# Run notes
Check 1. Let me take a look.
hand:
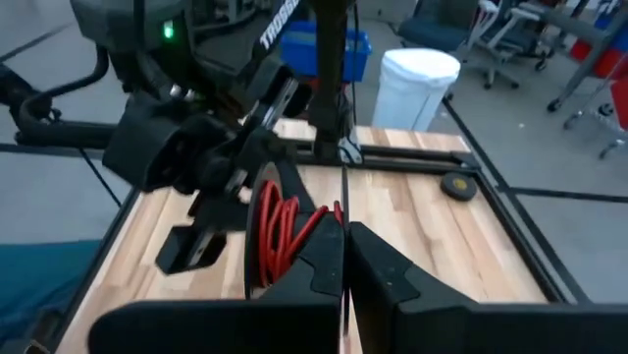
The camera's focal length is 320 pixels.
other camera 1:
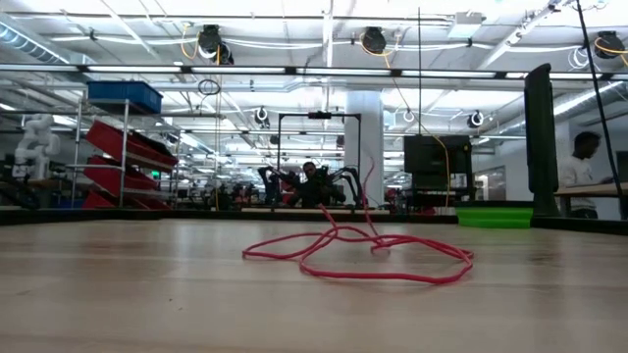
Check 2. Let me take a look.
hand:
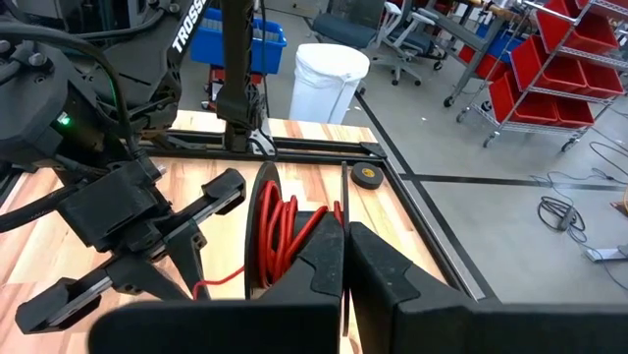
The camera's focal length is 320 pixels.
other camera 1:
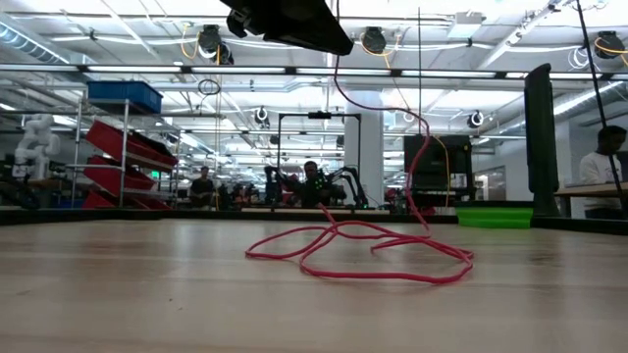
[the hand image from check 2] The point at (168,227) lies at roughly 0.25 meters from the camera.
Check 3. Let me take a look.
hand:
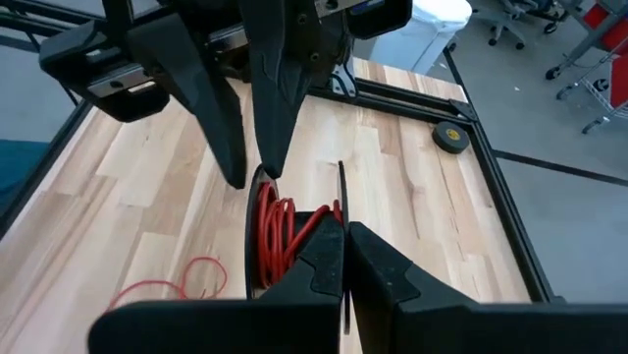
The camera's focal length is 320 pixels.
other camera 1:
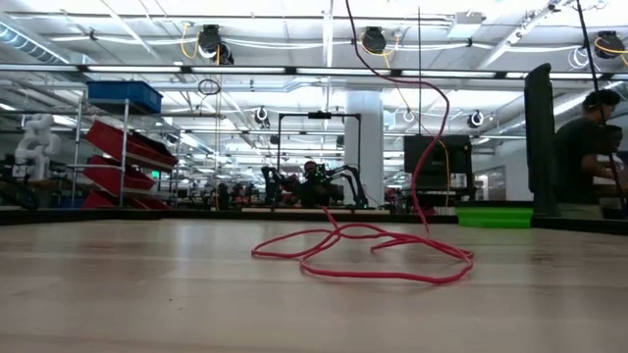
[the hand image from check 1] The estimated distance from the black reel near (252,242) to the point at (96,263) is 0.50 meters.
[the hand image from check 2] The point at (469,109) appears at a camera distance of 3.22 meters.
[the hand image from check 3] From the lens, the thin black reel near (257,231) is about 0.11 meters away.
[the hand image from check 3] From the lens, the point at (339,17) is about 0.17 meters away.
